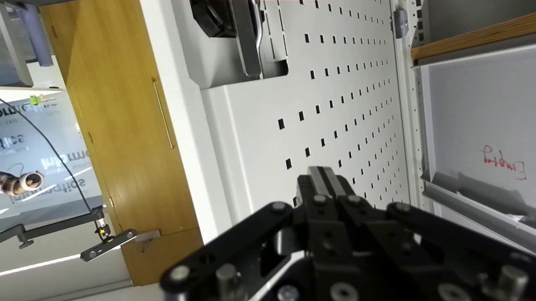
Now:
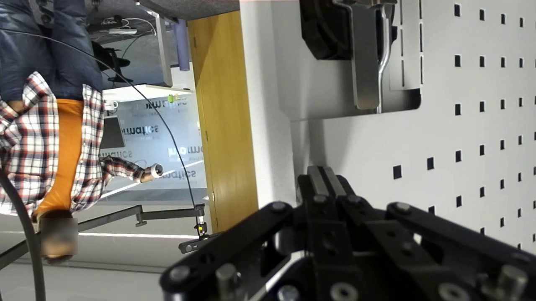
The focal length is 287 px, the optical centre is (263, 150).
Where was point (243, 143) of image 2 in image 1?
[136, 140]
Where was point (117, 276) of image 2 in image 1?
out of view
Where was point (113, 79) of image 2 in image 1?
out of view
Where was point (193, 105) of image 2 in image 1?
[65, 105]
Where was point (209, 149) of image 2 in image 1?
[96, 152]
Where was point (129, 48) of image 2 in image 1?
out of view
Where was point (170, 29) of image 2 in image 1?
[15, 17]
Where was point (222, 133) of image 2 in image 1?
[109, 132]
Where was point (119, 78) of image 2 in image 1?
out of view
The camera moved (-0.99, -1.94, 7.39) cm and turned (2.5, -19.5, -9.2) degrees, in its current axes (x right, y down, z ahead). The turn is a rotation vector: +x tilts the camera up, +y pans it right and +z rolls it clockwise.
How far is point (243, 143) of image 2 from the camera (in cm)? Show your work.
Same point in image 1: (136, 140)
Lens distortion: small
Without the rotation = (136, 140) rotated by (-2.5, 19.5, 9.2) degrees = (243, 142)
Parallax in y = 142 - 143 = -1 px, too small to triangulate
Estimated depth: about 311.6 cm
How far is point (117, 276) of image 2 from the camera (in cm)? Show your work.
Same point in image 1: out of view, so can't triangulate
Estimated depth: about 358.7 cm
